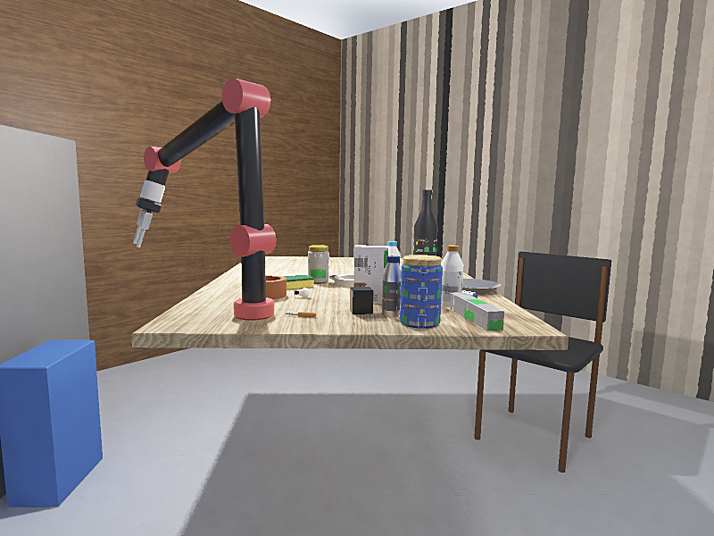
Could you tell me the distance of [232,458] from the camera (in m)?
1.964

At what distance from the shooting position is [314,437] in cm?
215.0

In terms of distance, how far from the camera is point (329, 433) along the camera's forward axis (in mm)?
2185

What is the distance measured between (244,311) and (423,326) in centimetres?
39.1

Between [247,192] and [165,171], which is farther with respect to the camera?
[165,171]

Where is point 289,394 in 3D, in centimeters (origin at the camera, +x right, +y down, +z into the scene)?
(-38.1, 71.3, 261.1)

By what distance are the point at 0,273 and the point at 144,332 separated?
44.93 inches

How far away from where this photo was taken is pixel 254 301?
1036 millimetres

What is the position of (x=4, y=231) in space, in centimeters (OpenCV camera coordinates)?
(-128.1, -13.2, 168.2)

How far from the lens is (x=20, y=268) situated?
1764 millimetres

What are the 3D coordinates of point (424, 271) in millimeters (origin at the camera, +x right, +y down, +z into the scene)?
(140, 6, 959)

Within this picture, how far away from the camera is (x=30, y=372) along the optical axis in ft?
5.131

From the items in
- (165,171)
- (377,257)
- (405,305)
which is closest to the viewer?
(405,305)

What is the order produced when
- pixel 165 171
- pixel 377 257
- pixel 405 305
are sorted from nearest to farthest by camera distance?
pixel 405 305 → pixel 377 257 → pixel 165 171

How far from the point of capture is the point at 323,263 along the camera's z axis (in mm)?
1455

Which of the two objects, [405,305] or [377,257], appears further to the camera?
[377,257]

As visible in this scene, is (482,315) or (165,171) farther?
(165,171)

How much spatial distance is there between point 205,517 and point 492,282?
126.0cm

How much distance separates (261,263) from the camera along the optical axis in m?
1.031

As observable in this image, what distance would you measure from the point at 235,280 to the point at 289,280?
9.64 inches

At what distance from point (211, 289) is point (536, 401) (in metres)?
2.000

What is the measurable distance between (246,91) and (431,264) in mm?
527

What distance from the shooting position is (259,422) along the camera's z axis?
2.285 meters
